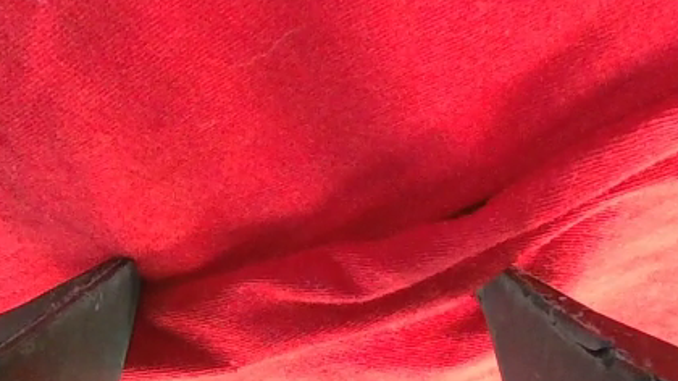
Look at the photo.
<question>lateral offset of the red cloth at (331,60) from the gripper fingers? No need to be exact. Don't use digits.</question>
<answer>four millimetres right</answer>
